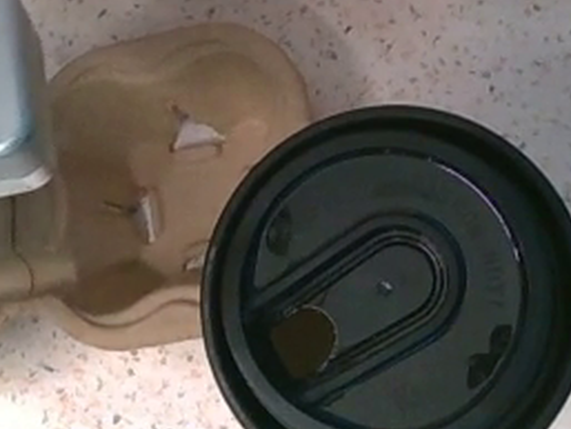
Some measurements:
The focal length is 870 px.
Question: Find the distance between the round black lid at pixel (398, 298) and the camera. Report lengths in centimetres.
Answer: Roughly 18.9 cm from the viewpoint.

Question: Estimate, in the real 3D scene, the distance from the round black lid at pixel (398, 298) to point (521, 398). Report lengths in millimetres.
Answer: Close to 33 mm.

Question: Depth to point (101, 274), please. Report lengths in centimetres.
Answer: 31.3 cm or so.

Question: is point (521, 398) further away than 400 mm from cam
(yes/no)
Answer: No.

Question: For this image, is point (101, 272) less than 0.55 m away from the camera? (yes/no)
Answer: Yes.

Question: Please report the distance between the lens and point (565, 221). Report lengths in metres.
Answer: Close to 0.189 m.

